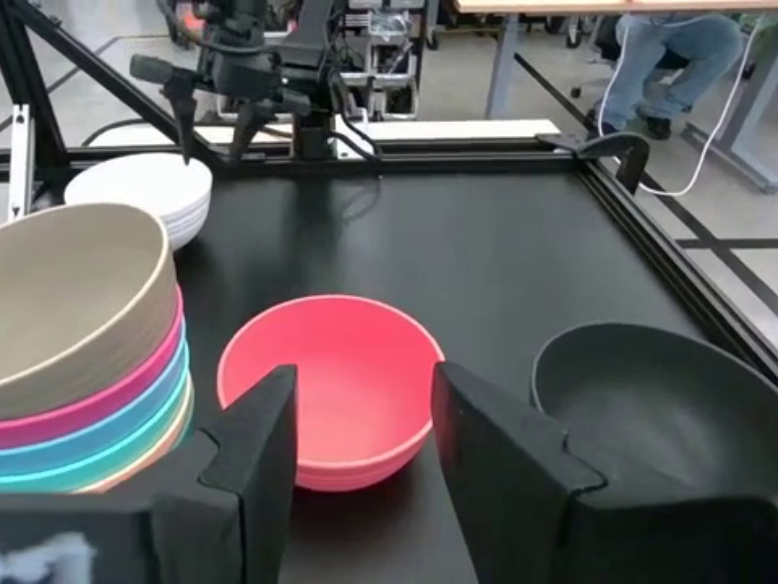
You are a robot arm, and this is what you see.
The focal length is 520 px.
Figure out the distance from the fingertips to the red plastic bowl located at column 363, row 354. Measure in centimetres.
Answer: 29 cm
I need to center on the taupe bowl located at column 36, row 315. Shift left or right?
Answer: left
How far must the end effector move forward until its tips are level with the taupe bowl located at column 36, row 315? Measure in centimetres.
Answer: 21 cm
